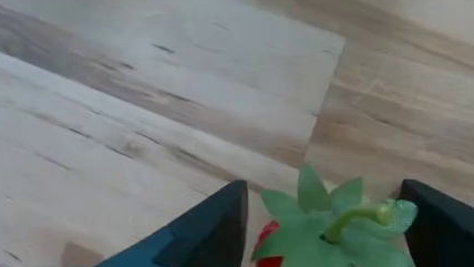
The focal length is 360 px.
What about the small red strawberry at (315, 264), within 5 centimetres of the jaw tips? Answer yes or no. Yes.
